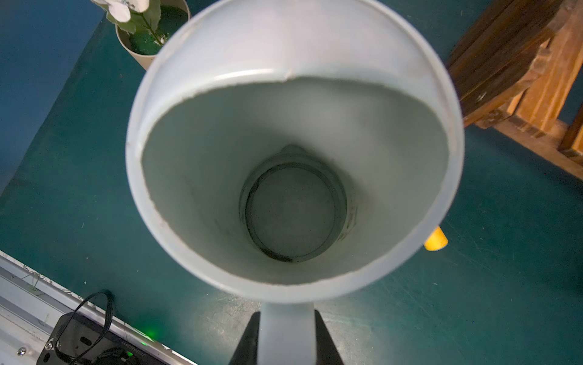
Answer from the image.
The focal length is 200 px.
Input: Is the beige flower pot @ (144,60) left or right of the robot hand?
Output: left
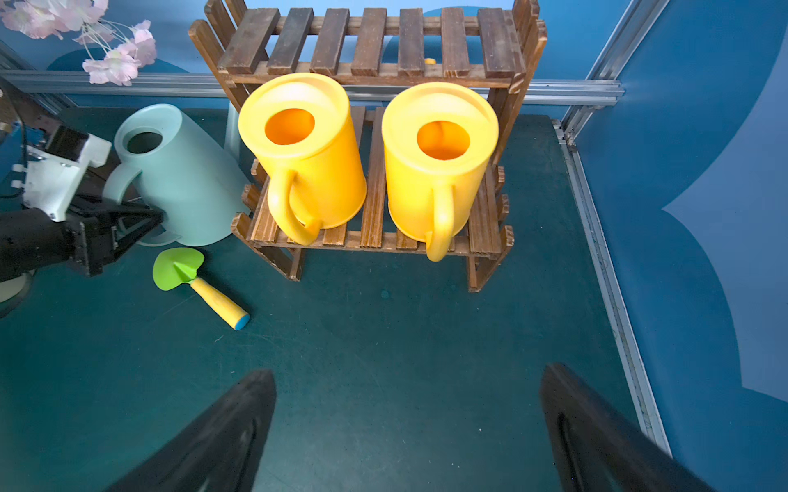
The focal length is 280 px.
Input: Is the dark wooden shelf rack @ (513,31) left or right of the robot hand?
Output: right
